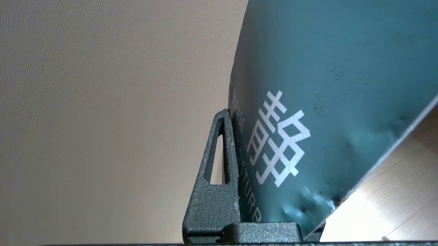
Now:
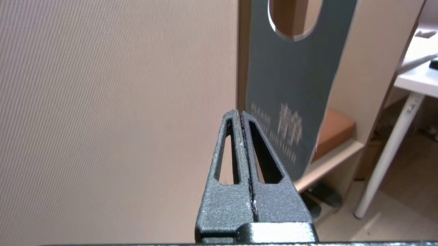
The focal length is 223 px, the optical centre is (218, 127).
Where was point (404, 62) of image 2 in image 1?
out of view
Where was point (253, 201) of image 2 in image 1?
on the gripper
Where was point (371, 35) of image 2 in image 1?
out of view
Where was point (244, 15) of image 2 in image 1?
out of view
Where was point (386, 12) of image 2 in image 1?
out of view
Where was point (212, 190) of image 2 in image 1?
on the gripper
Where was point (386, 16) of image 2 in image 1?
out of view
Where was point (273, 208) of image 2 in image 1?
on the gripper
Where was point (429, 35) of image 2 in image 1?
out of view
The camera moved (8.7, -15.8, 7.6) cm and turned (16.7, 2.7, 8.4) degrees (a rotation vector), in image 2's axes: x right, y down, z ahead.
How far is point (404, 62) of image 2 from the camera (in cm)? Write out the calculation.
Match in image 1: out of view, so can't triangulate
Depth ≈ 71.6 cm
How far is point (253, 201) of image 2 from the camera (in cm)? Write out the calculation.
Match in image 1: it moves with the camera, so can't triangulate
Depth ≈ 7.6 cm
